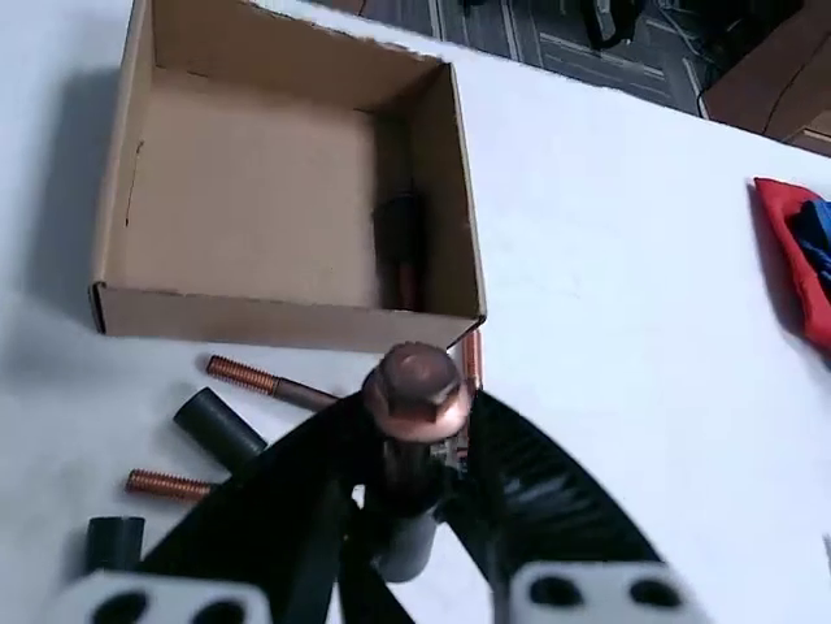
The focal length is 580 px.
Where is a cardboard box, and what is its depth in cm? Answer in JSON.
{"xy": [269, 126], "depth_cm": 31.4}
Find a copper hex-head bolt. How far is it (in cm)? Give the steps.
Position in the image: (417, 397)
Edges: (374, 417), (459, 372)
Apparent size = √((459 − 374)² + (417 − 372)²) = 96 px
Real size ≈ 1.8 cm
Depth = focal length × real size / apparent size = 580 × 1.8 / 96 = 10.9 cm
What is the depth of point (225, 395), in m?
0.25
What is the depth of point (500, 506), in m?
0.09
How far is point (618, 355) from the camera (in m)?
0.34
